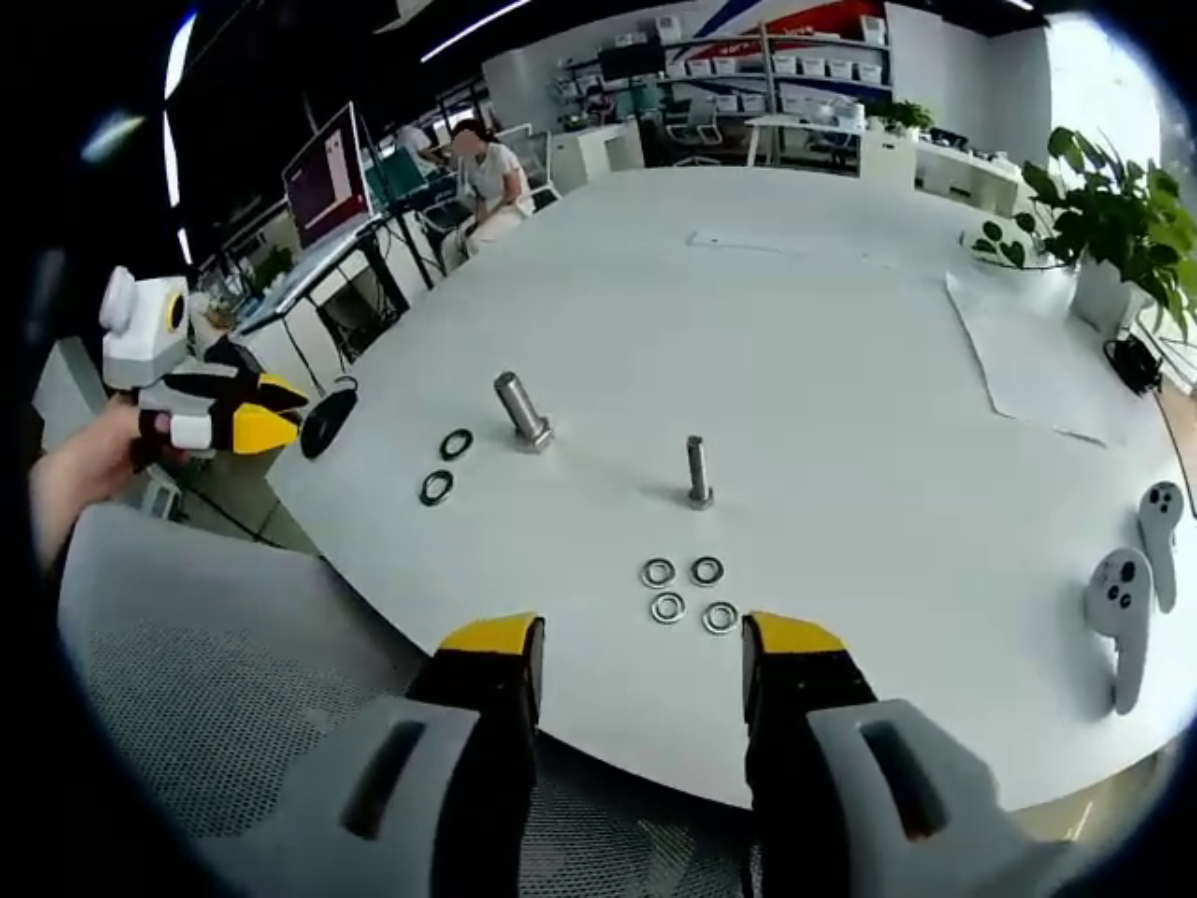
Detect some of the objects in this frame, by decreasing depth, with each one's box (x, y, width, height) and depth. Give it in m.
white desk: [269, 168, 928, 640], 0.326 m
silver metal bolt: [494, 372, 60, 81], 0.302 m
silver metal bolt: [686, 436, 28, 75], 0.244 m
silver metal washer: [642, 558, 33, 31], 0.230 m
silver metal washer: [649, 591, 37, 34], 0.214 m
silver metal washer: [701, 601, 38, 35], 0.204 m

